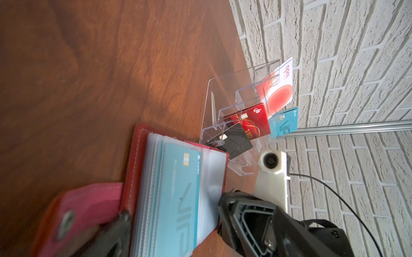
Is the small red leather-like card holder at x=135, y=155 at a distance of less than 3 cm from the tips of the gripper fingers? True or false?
False

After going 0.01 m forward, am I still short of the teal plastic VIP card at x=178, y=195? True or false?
True

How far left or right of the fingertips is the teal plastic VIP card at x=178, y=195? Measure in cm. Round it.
Left 2 cm

